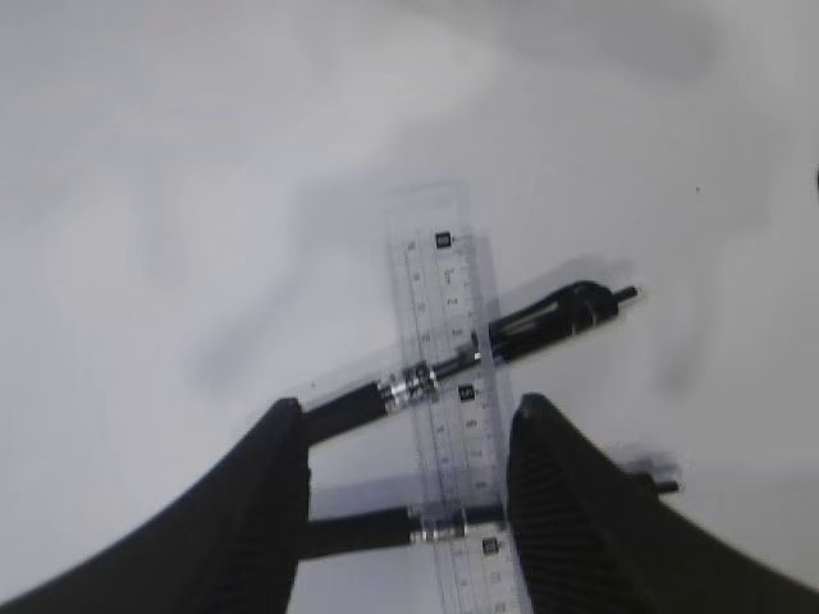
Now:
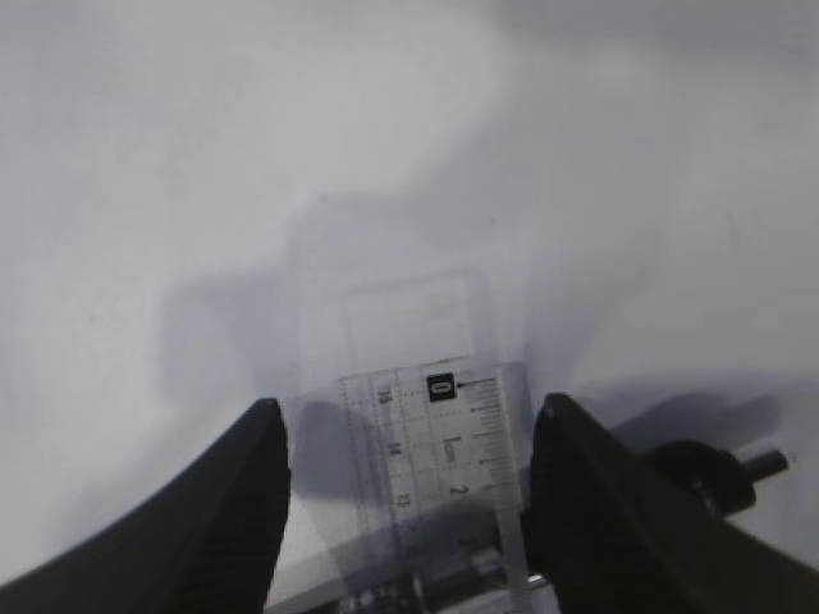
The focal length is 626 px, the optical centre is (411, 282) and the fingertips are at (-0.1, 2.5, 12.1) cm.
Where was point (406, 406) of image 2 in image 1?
[423, 251]
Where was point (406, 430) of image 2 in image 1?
[423, 265]
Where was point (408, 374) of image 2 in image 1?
[424, 231]
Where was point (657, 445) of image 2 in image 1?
[566, 284]
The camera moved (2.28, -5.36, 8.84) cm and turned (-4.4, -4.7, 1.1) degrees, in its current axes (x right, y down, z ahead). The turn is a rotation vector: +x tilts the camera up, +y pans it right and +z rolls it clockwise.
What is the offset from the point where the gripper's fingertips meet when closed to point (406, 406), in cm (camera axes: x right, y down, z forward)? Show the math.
Match in image 1: (423, 251)
Lens distortion: small
Without the rotation = (423, 251) rotated by (4.4, 4.7, -1.1) degrees = (474, 202)
Parallax in y = 202 − 406 = -204 px
Pixels from centre = 202 − 282 = -80 px
Depth = (focal length × move down − pixels from centre × move ahead) / parallax = (626 × (-5.36) − (-80) × 8.84) / (-204) = (-3355.36 − (-707.2)) / (-204) = -2648.16 / (-204) = 13.0 cm
Right of the camera = (x − centre x) × depth / focal length = (406 − 411) × 13.0 / 626 = -0.1 cm
Down from the camera = (y − centre y) × depth / focal length = (406 − 282) × 13.0 / 626 = 2.6 cm
From the fingertips = (right, down, depth) − fingertips = (-0.1, 2.6, 13.0) − (-0.1, 2.5, 12.1) = (0.0, 0.1, 0.9) cm
Is that point where the fingertips would close? maybe
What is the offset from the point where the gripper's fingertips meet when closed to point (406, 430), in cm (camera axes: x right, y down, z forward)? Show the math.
Match in image 1: (423, 265)
Lens distortion: small
Without the rotation = (423, 265) rotated by (4.4, 4.7, -1.1) degrees = (474, 216)
Parallax in y = 216 − 430 = -214 px
Pixels from centre = 216 − 282 = -66 px
Depth = (focal length × move down − pixels from centre × move ahead) / parallax = (626 × (-5.36) − (-66) × 8.84) / (-214) = (-3355.36 − (-583.44)) / (-214) = -2771.92 / (-214) = 13.0 cm
Right of the camera = (x − centre x) × depth / focal length = (406 − 411) × 13.0 / 626 = -0.1 cm
Down from the camera = (y − centre y) × depth / focal length = (430 − 282) × 13.0 / 626 = 3.1 cm
From the fingertips = (right, down, depth) − fingertips = (-0.1, 3.1, 13.0) − (-0.1, 2.5, 12.1) = (0.0, 0.6, 0.9) cm
Is that point where the fingertips would close? maybe
